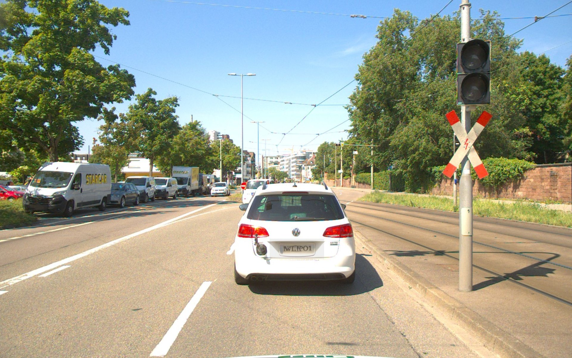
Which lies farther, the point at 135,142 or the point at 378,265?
the point at 135,142

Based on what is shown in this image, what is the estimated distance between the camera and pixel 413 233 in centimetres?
1313

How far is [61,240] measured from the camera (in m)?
12.8

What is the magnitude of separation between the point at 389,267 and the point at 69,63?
23223mm

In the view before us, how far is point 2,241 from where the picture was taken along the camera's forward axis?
43.8 ft

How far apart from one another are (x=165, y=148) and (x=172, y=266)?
4009 cm

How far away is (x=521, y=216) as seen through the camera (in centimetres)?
1662

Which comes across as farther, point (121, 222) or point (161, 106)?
point (161, 106)

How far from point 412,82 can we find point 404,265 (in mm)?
49035

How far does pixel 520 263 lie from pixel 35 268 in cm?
856

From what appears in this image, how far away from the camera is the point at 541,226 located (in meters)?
14.9

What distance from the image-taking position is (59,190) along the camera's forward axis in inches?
876

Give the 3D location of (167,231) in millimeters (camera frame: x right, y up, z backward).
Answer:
(-3793, -1624, -14874)

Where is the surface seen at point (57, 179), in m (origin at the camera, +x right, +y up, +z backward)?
(-11.65, -0.17, -24.04)

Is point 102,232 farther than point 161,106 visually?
No

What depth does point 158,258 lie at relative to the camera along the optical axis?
9.66 metres

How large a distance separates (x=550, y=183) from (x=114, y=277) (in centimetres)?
2475

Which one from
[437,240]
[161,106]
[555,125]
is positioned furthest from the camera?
[555,125]

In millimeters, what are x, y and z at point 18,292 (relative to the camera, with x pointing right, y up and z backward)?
(-3765, -1535, -6645)

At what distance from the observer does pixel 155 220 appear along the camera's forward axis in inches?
746

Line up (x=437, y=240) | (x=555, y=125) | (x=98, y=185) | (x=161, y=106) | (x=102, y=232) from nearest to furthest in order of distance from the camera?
1. (x=437, y=240)
2. (x=102, y=232)
3. (x=98, y=185)
4. (x=161, y=106)
5. (x=555, y=125)

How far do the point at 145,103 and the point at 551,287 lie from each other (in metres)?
46.4

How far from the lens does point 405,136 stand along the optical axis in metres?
45.2
